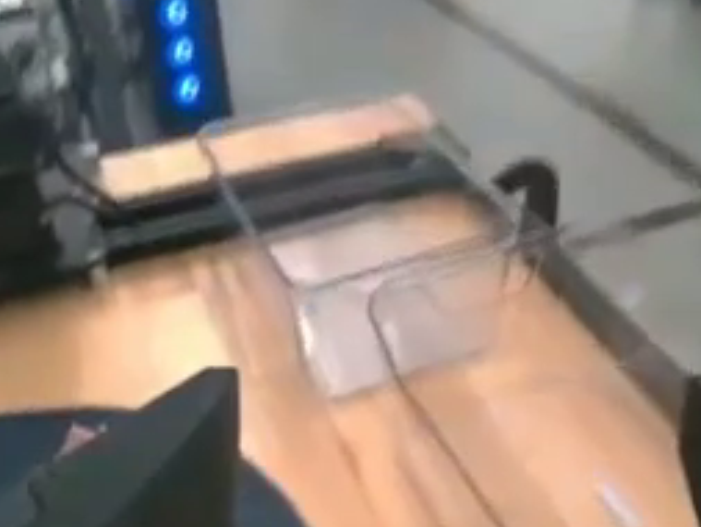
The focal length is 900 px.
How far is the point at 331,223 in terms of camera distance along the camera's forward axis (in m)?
0.759

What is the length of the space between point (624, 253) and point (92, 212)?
172.9 centimetres

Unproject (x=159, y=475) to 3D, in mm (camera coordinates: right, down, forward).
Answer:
(-16, 18, 75)

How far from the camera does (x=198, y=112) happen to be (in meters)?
2.865

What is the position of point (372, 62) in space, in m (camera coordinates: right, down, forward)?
(0.084, -0.735, 3.274)

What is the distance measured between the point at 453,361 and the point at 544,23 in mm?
3205

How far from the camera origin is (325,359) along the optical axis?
1.882 feet

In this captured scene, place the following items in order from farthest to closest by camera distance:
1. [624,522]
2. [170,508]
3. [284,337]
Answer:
[284,337] → [624,522] → [170,508]

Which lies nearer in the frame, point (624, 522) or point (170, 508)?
point (170, 508)

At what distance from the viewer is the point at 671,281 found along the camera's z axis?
6.944 feet

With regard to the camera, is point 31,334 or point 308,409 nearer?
point 308,409

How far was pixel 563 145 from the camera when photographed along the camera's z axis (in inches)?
106.33

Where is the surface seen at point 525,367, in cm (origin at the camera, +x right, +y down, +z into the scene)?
(11.7, 7.0, 59.5)

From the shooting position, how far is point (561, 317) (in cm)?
63.8

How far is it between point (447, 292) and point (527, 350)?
3.69 inches

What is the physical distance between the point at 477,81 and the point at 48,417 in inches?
106.78

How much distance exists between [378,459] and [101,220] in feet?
1.129

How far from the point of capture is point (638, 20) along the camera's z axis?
3551 mm

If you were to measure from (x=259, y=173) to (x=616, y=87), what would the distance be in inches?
98.20

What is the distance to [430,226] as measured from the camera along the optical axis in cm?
75.1

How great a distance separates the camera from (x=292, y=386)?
0.594 m

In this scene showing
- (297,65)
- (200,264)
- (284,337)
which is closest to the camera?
(284,337)

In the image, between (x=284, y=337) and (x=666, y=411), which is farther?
(x=284, y=337)
